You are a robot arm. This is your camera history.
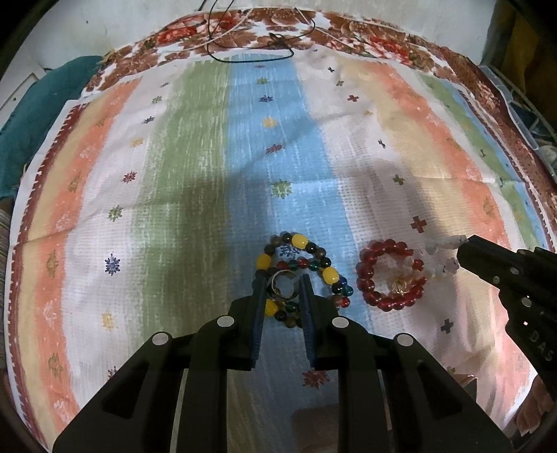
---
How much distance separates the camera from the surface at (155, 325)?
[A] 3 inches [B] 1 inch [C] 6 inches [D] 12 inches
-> C
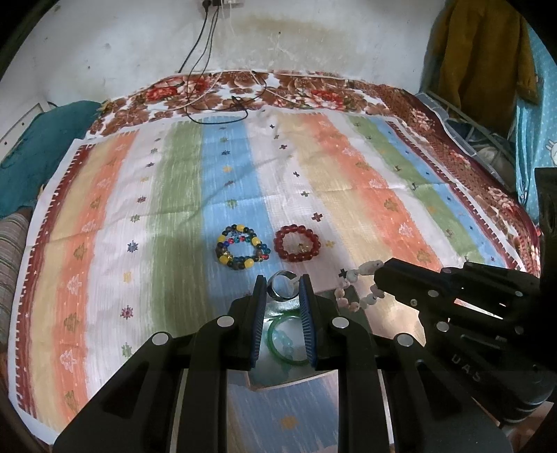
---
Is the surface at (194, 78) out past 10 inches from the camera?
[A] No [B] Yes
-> B
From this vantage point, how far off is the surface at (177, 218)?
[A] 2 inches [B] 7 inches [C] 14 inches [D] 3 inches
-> C
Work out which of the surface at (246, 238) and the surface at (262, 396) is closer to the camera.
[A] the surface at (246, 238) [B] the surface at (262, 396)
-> B
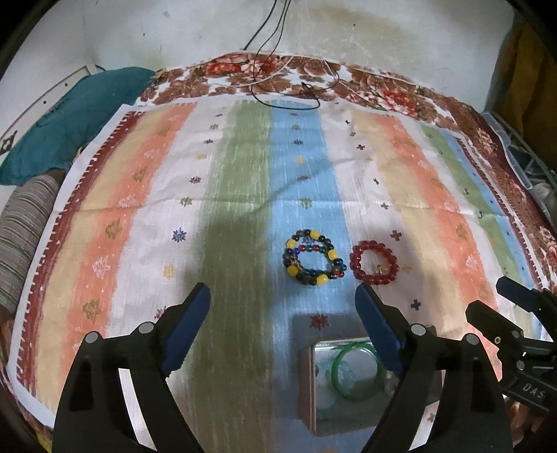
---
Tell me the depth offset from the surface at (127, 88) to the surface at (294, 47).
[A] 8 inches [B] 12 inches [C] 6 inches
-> C
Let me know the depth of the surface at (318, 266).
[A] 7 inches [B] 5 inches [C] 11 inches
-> C
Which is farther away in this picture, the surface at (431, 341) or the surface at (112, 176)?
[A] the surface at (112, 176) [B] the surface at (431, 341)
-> A
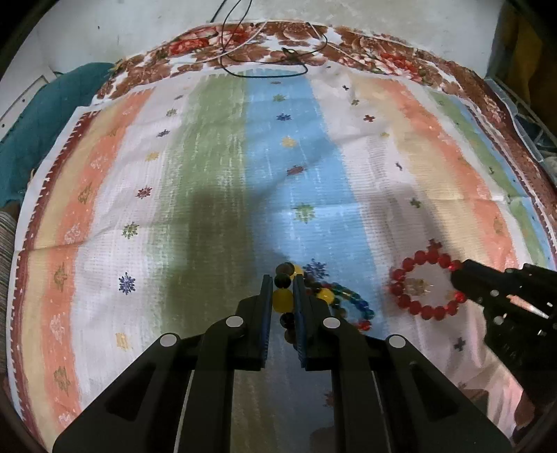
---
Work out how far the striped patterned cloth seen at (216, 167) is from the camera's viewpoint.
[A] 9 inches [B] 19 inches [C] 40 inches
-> A
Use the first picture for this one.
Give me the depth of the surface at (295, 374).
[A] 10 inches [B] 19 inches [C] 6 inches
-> C
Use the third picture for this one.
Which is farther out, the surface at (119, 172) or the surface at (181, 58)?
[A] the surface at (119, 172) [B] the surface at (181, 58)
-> B
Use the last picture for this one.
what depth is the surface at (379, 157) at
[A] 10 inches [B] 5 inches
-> A
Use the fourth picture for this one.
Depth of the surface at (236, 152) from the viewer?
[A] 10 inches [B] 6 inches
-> A
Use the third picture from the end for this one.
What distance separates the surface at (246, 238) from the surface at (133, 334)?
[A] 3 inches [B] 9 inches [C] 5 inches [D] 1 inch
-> B
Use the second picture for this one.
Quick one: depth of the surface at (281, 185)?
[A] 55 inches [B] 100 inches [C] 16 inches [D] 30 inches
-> C
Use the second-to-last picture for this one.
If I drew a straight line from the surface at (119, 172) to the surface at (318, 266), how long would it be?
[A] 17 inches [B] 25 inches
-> A
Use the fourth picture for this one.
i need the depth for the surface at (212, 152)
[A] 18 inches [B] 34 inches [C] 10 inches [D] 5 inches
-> C
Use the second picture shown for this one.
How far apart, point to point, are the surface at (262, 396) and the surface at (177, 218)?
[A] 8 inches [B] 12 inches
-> B
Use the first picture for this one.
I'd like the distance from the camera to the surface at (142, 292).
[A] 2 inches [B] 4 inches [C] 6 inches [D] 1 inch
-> C
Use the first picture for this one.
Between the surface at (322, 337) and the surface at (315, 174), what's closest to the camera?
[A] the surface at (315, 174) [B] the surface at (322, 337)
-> B
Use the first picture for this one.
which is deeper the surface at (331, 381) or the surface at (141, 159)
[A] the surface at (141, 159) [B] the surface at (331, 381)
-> A
